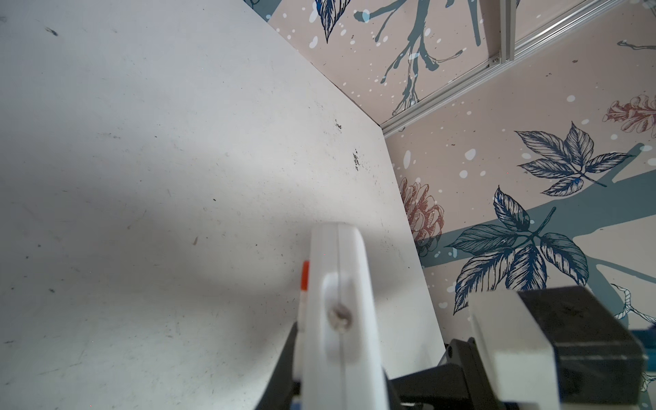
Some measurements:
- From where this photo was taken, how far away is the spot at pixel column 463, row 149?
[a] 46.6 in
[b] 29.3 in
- b
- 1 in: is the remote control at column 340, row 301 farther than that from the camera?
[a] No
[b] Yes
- b
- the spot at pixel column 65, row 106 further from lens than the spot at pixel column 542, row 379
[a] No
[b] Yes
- b
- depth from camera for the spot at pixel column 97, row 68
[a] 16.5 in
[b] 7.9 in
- b
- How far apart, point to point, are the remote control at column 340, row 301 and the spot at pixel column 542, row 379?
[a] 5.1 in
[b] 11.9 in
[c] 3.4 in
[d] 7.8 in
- c
